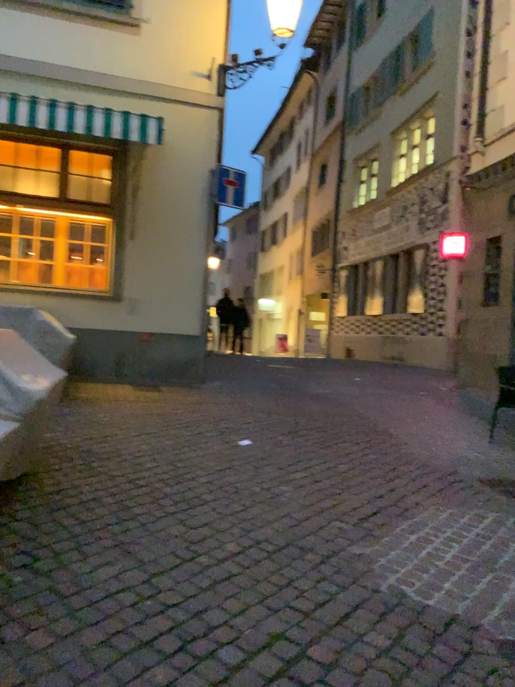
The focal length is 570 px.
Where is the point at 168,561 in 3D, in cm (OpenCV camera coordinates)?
(-42, 107, 273)

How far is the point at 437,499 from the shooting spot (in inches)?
160

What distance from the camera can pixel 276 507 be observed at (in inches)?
141

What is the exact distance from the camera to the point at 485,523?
3.68 meters

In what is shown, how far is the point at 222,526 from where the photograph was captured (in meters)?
3.20

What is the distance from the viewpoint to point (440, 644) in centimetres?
229

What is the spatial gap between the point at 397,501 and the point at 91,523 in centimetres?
204

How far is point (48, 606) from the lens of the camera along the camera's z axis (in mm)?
2252

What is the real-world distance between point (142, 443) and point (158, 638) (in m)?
2.56

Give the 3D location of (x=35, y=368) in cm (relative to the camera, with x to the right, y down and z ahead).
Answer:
(-134, 19, 345)

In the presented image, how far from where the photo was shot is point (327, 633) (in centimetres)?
228

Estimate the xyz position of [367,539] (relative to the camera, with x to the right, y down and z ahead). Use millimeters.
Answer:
(628, 1150, 3234)

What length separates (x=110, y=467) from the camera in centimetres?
395

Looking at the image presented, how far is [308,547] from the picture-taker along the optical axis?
3.06 metres

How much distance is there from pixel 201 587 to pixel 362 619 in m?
0.70

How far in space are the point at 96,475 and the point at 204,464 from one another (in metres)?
0.83
